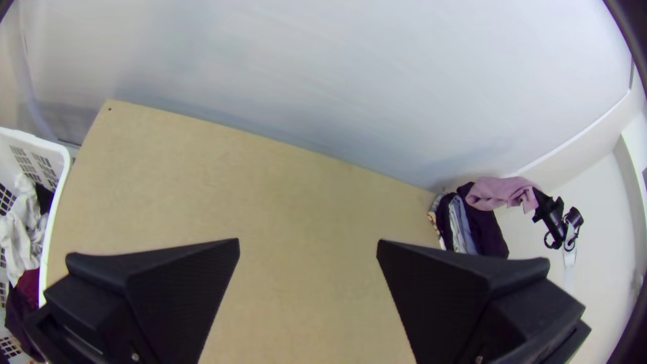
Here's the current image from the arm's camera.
the depth at pixel (148, 114), in inches? 14.8
Could you estimate how far pixel (249, 325) is from the camera, in inches? 12.8
How far do you reckon pixel (249, 325) is from pixel (231, 218), in inches? 7.4
What's the 3D distance pixel (309, 34) to pixel (148, 114), in inches? 13.8
How far from the camera would you say pixel (231, 218) is, in inches? 15.3
